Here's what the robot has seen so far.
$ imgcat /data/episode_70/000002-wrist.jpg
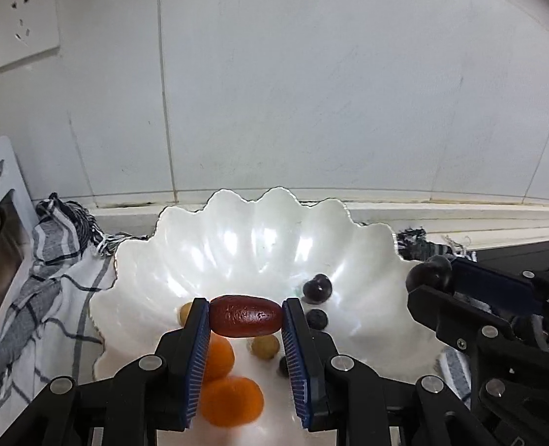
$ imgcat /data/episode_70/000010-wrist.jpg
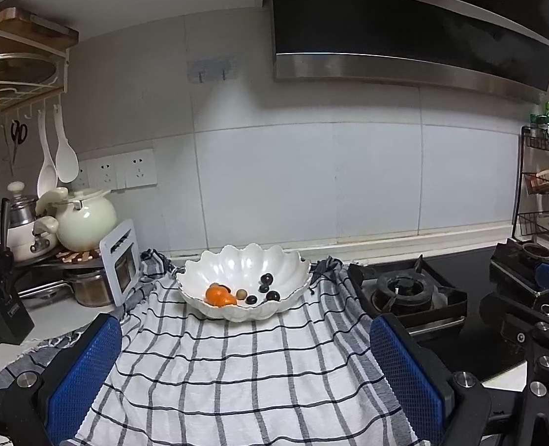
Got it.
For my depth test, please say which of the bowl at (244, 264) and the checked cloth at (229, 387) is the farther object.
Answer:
the bowl
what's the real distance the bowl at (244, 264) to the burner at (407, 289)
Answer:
about 38.3cm
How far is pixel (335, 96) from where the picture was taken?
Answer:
about 67.4cm
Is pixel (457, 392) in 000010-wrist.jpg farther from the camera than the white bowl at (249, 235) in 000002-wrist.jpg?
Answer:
no
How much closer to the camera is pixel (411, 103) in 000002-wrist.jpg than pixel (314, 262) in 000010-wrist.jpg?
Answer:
43.8cm
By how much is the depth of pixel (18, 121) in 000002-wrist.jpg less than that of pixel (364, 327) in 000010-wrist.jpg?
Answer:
23.5cm
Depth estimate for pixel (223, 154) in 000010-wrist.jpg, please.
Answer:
about 69.7cm
